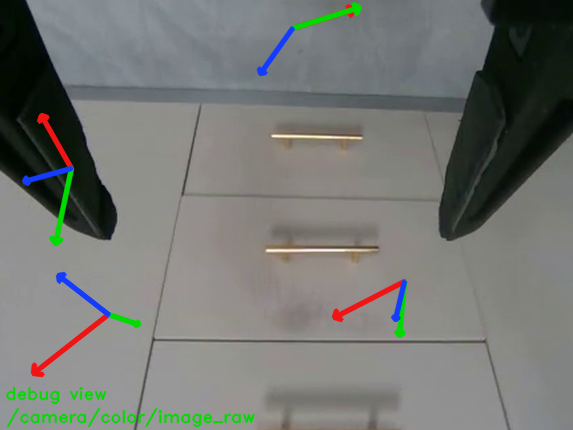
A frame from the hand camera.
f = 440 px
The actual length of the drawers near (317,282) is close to 399 mm.
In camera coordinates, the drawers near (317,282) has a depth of 580 mm.
